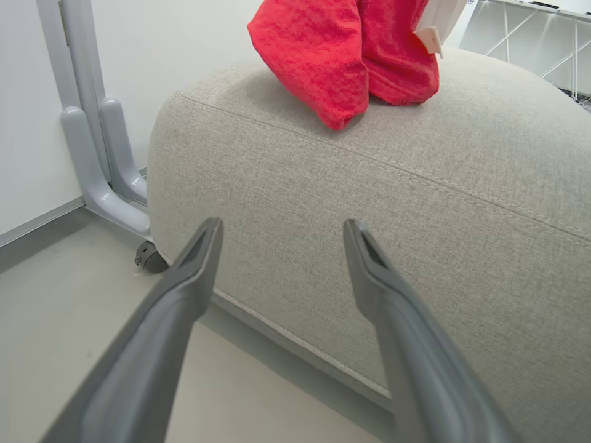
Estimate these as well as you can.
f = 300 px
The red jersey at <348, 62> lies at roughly 0.225 metres from the camera.
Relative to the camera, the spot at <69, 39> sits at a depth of 0.401 metres.
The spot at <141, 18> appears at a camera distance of 0.484 metres.
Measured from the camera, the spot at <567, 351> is 0.210 metres away.
